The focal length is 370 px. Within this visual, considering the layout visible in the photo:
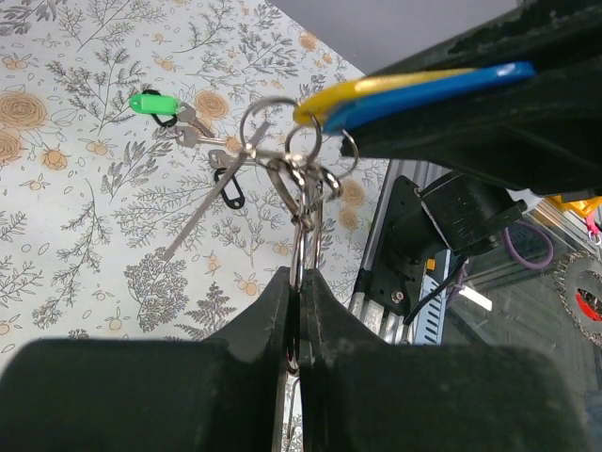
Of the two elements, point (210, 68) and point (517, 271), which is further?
point (517, 271)

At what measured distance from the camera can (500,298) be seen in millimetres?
539

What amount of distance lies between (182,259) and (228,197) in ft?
0.273

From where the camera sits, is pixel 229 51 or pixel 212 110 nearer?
pixel 212 110

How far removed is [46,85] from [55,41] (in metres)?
0.056

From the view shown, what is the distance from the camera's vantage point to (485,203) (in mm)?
351

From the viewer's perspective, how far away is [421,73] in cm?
7.6

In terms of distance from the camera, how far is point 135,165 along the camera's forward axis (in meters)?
0.352

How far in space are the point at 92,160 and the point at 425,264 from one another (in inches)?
15.89

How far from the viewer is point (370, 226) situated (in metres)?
0.468

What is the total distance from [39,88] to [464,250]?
0.444 metres

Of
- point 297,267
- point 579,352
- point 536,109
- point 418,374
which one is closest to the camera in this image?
point 418,374

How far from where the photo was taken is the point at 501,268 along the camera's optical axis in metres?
0.567

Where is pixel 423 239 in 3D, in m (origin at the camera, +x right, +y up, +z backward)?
(0.140, -0.010, -0.425)

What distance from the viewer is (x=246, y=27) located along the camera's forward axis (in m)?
0.505

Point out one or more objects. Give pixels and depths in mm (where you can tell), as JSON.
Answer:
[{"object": "keyring", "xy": [303, 212]}, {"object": "green-tagged key", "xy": [155, 103], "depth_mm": 382}, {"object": "worktop", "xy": [76, 188], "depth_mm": 318}]

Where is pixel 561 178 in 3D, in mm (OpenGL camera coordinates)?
(84, 17, -117)

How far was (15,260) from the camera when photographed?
277 mm
